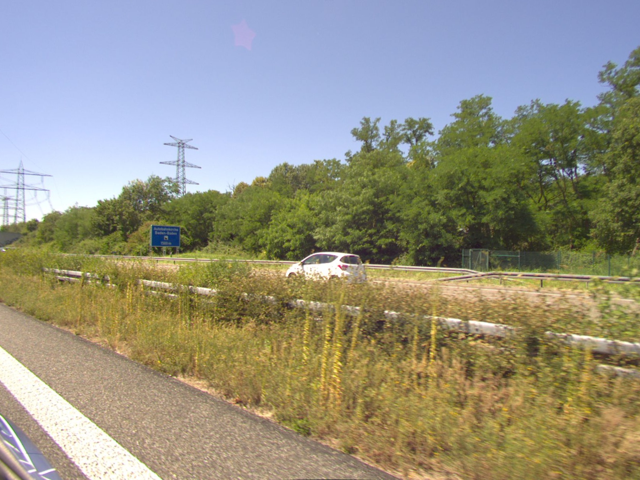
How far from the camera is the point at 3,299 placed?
1104 centimetres

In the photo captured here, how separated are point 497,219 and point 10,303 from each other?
31830mm

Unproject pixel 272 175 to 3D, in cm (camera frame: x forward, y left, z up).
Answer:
(7882, 933, 1242)

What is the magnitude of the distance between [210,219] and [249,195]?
9655mm

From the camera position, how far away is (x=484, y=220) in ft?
105

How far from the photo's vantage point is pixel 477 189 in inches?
1298

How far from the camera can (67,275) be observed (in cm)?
1135

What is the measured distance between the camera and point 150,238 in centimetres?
5871

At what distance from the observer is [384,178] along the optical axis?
1469 inches

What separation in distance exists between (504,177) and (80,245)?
80.2 meters

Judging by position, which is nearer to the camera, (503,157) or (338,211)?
(503,157)

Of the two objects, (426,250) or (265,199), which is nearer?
(426,250)

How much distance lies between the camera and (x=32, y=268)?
13489 mm

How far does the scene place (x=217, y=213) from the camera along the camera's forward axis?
206ft

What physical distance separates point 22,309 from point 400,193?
3315 cm

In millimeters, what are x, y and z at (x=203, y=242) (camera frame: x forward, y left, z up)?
(66530, 19282, -393)

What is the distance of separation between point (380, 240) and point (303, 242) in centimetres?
905

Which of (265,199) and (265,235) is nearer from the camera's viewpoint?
(265,235)

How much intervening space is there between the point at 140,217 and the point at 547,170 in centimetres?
5749

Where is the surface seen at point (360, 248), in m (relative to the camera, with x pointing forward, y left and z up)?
(35.35, -3.63, -0.75)

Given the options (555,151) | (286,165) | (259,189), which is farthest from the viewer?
(286,165)

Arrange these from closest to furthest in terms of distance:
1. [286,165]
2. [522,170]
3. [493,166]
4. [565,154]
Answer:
1. [522,170]
2. [493,166]
3. [565,154]
4. [286,165]

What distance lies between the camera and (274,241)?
4409 cm
